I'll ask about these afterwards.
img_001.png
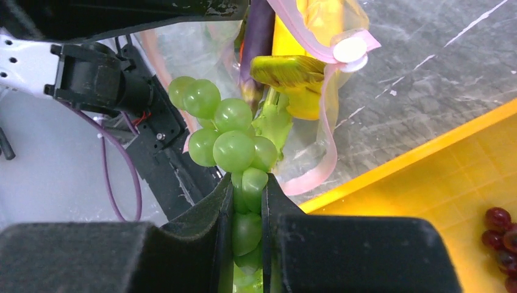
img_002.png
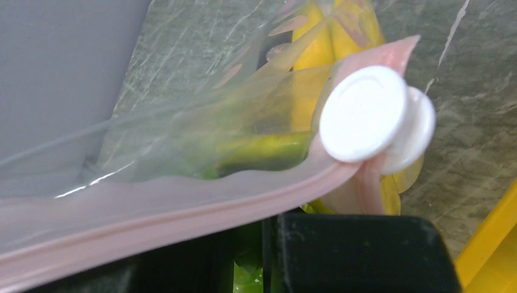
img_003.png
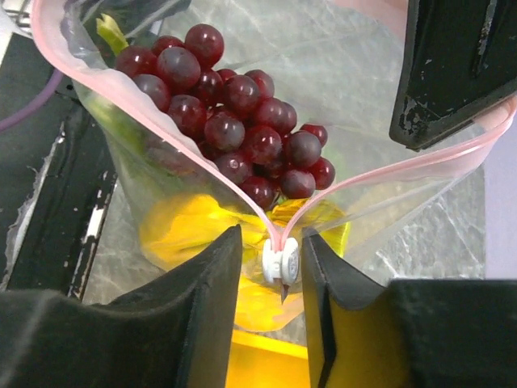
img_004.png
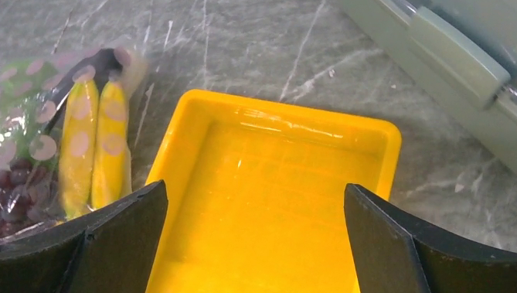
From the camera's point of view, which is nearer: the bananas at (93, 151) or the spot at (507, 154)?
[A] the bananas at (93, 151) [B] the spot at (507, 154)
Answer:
B
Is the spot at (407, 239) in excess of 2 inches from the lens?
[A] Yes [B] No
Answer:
A
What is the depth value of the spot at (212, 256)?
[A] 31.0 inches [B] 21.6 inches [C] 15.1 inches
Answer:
C
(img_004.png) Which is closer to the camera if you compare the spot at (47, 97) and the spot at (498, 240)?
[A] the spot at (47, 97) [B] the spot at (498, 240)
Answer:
B
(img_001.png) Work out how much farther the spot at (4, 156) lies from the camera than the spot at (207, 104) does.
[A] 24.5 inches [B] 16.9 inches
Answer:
B
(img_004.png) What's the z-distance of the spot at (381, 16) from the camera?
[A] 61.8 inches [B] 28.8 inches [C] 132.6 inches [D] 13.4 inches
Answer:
D
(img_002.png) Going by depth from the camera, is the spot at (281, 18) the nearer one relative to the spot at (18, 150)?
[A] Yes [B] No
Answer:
A
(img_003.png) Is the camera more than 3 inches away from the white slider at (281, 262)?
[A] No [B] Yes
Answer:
B
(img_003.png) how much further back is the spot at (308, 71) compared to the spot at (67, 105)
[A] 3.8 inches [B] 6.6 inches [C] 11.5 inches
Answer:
B
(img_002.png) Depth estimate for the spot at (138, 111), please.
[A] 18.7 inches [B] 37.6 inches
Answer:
A
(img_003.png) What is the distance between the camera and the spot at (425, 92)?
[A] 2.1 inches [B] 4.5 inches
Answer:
B
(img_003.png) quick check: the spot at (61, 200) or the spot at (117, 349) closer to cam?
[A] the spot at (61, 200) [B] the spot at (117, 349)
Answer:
B
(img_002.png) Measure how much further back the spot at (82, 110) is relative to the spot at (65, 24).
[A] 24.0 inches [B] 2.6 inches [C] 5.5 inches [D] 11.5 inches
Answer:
B
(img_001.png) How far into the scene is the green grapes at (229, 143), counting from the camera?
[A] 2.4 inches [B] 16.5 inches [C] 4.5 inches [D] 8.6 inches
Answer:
C
